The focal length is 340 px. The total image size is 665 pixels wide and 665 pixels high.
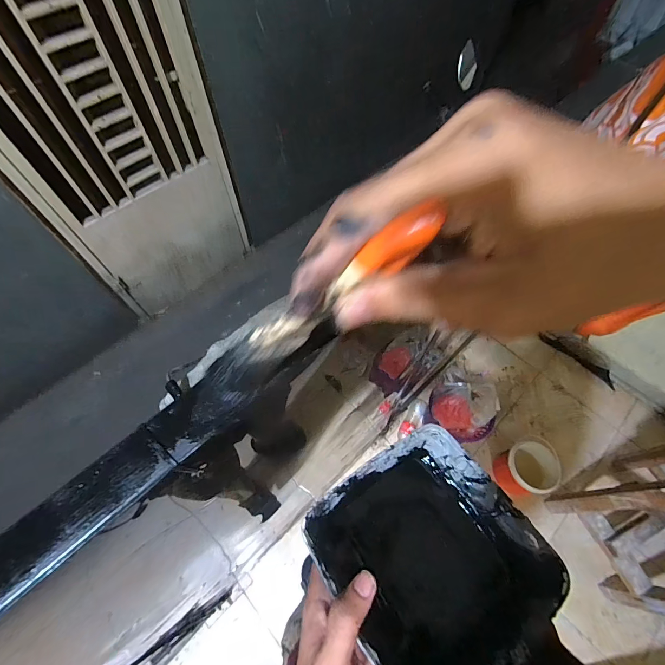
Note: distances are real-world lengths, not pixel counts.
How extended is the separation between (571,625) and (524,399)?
0.82 meters

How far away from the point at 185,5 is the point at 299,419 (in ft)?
4.70

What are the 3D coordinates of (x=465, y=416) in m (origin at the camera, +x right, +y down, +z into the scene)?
(0.489, 0.310, 1.248)

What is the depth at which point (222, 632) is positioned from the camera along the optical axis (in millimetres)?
1231

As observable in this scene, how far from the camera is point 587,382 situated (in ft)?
5.10

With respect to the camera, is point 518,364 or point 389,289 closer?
point 389,289

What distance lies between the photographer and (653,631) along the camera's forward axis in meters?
1.15

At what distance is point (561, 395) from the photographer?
5.107ft

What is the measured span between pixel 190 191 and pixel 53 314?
81.9 cm

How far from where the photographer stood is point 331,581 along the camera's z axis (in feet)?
0.83

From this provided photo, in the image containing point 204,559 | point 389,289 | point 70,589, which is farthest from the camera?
point 204,559

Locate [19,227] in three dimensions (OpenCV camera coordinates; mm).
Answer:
(-1180, -395, 1280)

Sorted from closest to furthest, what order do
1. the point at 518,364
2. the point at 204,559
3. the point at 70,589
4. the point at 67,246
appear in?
the point at 70,589 → the point at 67,246 → the point at 204,559 → the point at 518,364

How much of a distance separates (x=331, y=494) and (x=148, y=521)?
156.7 centimetres

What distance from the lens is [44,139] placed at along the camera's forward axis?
1.08 m

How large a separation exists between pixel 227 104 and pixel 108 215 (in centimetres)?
66.8

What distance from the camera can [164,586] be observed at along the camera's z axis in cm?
130.2

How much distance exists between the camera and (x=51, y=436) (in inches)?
64.35

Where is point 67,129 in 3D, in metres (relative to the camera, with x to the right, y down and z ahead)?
(-0.871, -0.667, 1.115)

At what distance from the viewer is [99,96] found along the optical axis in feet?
3.67

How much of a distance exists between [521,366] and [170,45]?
1.93m

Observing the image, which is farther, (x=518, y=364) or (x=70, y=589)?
(x=518, y=364)
